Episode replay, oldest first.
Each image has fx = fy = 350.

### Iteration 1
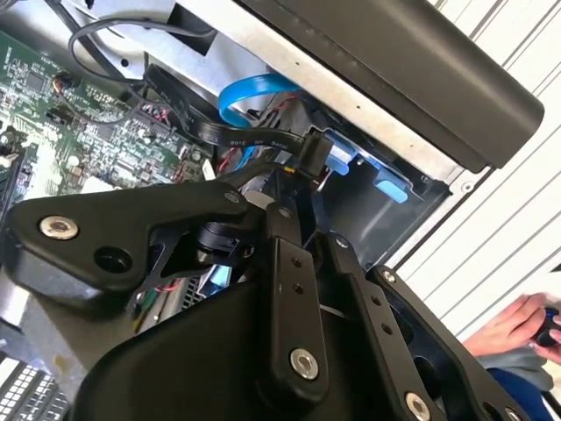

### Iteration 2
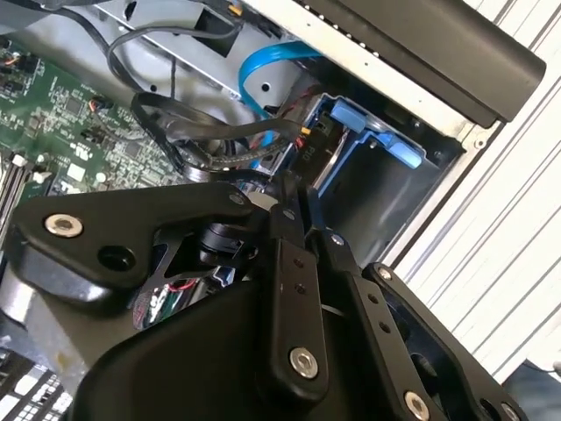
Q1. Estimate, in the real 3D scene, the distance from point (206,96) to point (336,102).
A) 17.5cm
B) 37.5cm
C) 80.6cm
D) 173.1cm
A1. A

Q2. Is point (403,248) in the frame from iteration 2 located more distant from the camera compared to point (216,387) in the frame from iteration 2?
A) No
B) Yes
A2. B

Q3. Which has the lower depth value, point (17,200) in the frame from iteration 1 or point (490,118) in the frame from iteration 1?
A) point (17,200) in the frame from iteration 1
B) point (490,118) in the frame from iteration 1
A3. B

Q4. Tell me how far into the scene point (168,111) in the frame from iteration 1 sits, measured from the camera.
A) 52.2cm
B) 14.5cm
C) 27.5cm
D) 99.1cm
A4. C

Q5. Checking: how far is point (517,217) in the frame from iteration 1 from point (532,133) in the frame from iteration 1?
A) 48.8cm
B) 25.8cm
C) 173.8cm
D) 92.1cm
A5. B

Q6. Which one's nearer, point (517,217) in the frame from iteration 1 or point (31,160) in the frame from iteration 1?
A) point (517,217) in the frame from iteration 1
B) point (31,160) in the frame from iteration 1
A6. B

